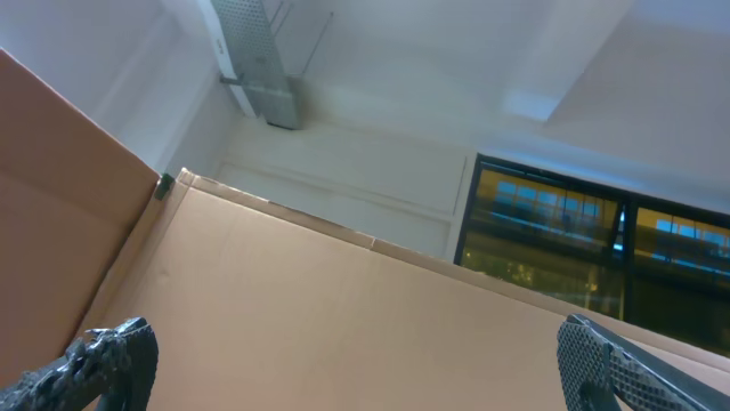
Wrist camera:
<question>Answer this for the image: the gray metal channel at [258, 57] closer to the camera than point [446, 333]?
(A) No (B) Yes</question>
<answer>A</answer>
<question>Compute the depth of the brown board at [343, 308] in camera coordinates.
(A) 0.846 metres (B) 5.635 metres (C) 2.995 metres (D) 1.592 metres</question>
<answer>A</answer>
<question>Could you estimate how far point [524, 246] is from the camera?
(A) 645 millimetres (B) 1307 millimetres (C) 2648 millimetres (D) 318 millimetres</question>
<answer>C</answer>
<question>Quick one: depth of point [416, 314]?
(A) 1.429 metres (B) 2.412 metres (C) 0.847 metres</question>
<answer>C</answer>
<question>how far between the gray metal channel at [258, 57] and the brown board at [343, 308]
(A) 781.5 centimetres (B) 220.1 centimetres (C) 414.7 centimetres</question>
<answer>B</answer>
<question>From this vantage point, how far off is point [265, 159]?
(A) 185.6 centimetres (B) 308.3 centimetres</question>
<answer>B</answer>
